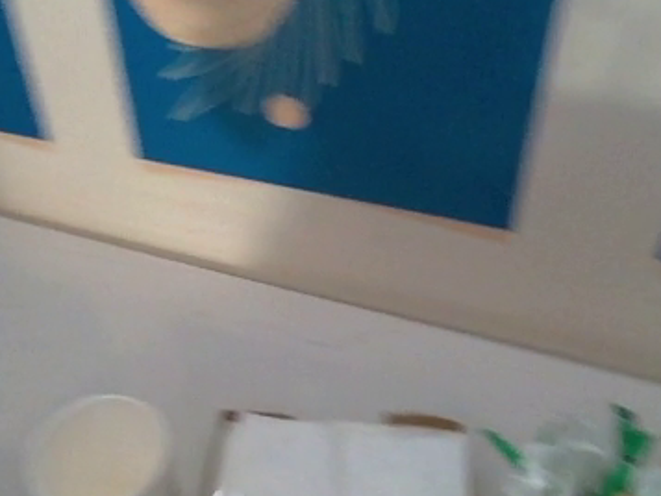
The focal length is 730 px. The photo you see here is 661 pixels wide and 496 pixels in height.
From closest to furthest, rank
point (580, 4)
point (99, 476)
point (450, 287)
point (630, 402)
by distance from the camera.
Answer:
point (99, 476) → point (580, 4) → point (630, 402) → point (450, 287)

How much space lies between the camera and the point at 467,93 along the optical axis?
645mm

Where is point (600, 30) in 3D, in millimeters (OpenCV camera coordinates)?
(199, -161, 579)

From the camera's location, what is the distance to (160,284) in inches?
33.09

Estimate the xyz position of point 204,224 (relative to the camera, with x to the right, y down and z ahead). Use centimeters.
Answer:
(-14.8, -2.7, 84.7)

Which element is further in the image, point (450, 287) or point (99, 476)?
point (450, 287)

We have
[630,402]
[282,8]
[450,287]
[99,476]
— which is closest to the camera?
[99,476]

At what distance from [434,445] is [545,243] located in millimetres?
224

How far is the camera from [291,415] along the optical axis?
69.4cm

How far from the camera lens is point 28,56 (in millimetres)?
785

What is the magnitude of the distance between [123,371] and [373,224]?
301mm

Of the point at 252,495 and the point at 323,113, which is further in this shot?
the point at 323,113

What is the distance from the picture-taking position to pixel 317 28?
65.4 cm

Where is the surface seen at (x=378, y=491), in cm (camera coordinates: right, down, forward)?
(3.8, 19.6, 58.2)

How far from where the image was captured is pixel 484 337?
31.44 inches

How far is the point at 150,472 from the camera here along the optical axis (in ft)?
1.40

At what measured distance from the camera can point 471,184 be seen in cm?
69.6

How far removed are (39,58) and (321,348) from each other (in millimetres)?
440

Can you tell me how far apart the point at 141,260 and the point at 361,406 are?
341 millimetres

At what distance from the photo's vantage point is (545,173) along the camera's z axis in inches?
26.17

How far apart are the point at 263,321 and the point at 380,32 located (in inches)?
12.83

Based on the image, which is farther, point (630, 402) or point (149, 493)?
point (630, 402)

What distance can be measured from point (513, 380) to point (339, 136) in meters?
0.29
